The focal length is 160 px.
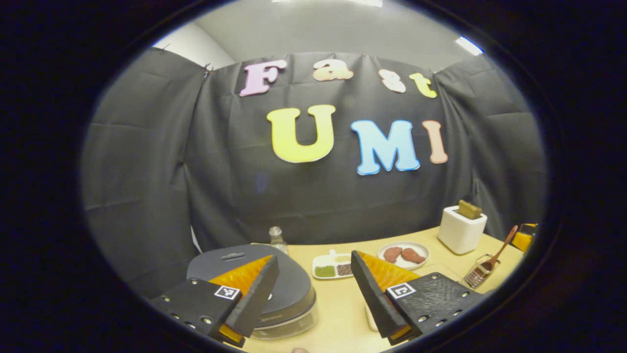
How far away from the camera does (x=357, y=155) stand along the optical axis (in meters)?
0.79

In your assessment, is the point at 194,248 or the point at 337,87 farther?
the point at 337,87

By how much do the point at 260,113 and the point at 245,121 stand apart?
100 millimetres

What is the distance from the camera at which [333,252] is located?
0.64 meters

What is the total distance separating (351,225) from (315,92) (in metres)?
0.89

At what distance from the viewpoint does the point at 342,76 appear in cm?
77.2

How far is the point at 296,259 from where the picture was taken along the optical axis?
619 millimetres

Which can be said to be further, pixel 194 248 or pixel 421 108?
pixel 421 108

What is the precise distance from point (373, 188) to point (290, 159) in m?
0.47

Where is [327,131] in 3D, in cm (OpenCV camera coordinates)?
(7.5, -28.2, 77.6)

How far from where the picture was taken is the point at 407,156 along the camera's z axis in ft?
2.56

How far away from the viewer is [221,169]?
2.427ft

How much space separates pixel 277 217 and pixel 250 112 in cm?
69.3

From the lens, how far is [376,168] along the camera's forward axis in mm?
786

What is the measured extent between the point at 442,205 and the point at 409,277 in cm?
108.6

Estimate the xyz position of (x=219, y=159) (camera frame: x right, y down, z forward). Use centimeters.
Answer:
(-51.1, -12.7, 73.7)

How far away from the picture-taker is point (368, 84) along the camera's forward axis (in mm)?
764

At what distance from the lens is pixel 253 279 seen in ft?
0.30

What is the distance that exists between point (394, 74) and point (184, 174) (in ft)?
5.00

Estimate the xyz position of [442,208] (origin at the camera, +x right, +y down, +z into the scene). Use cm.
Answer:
(89.5, 22.8, 78.7)
